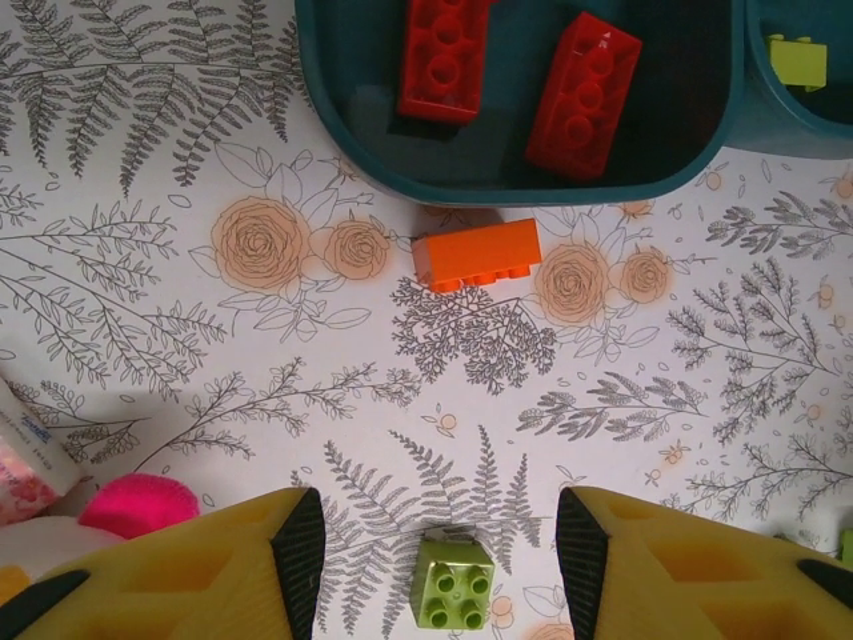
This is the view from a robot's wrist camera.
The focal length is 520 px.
Question: In an upside-down mirrored copy of this picture, flipped only top to bottom, which half holds the small red lego at <596, 56>: left or right?
Answer: right

Question: Would the green brick at <455, 572> have to shift right in the image to move horizontally toward the small red lego at <596, 56>?
Answer: yes

Question: Suppose the picture is drawn on a screen starting at its bottom row. Which shows up first, the green brick at <455, 572> or the small red lego at <596, 56>?
Answer: the green brick

